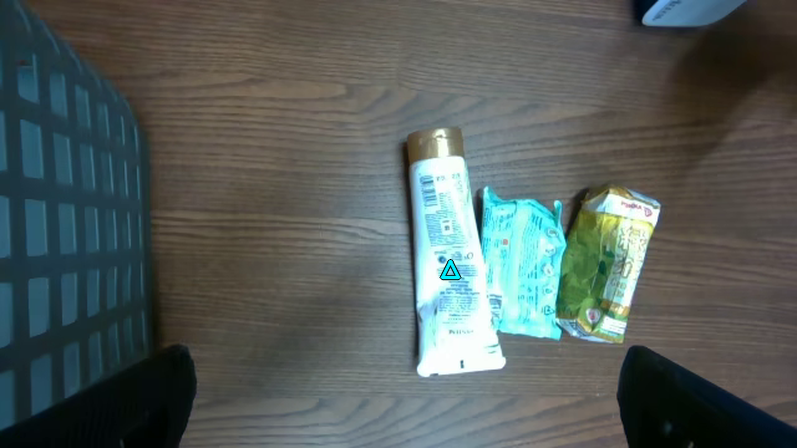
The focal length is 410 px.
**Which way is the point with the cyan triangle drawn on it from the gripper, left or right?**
right

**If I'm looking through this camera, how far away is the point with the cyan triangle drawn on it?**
~34.1 cm

